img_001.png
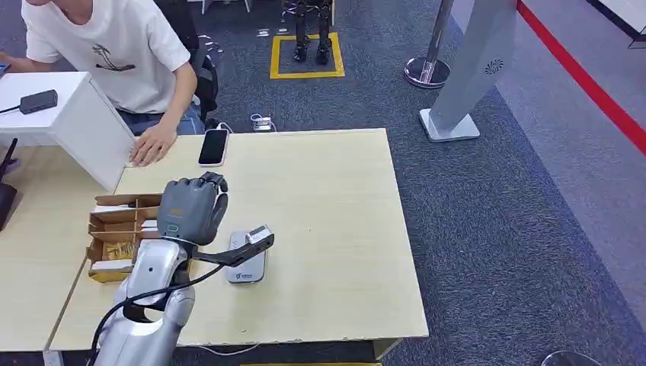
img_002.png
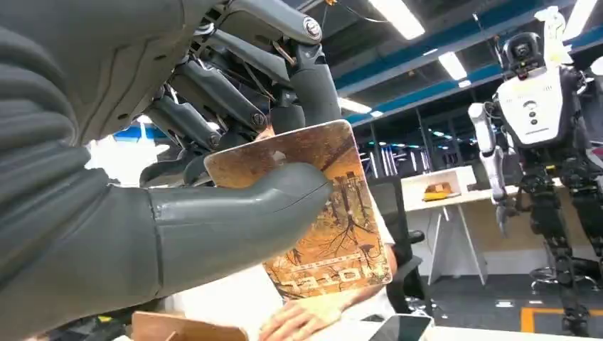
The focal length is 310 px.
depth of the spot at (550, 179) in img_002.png 1.36 m
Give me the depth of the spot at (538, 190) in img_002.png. 1.38 m
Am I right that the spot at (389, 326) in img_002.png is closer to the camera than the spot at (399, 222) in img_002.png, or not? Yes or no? yes
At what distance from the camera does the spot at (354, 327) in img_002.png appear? 0.51 m
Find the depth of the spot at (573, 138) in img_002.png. 1.32 m
